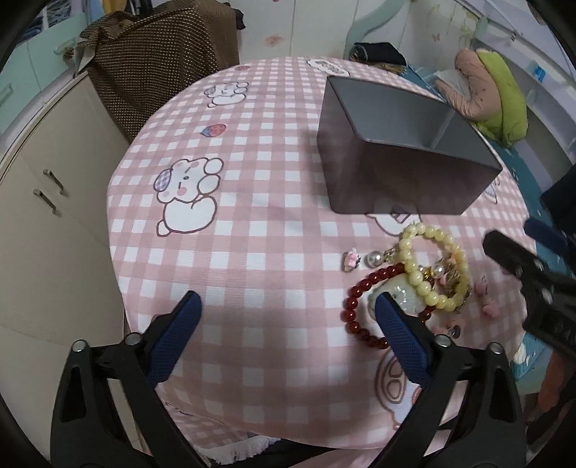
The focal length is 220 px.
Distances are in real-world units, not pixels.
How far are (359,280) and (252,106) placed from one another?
0.220m

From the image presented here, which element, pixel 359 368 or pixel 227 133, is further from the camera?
pixel 227 133

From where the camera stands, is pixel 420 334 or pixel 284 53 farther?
pixel 284 53

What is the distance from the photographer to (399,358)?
0.077 m

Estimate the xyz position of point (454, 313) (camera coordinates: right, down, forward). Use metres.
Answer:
(0.124, 0.061, 0.122)

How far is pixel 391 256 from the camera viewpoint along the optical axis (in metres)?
0.143

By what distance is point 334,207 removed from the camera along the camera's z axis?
15.6 cm

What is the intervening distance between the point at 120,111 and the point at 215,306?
93.6 cm

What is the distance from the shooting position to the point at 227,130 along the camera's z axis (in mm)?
203

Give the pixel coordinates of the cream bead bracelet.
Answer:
(428,266)

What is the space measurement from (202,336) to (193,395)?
3.9 cm

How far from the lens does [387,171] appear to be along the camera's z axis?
0.120m

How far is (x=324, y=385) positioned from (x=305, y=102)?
0.917ft

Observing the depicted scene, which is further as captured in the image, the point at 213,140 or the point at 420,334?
the point at 213,140

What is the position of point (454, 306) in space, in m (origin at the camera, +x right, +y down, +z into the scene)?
(0.112, 0.050, 0.113)

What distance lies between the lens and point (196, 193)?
16.1 centimetres

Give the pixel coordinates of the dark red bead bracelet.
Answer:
(360, 306)

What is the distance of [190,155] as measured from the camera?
0.183 meters

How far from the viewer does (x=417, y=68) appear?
3.650 feet
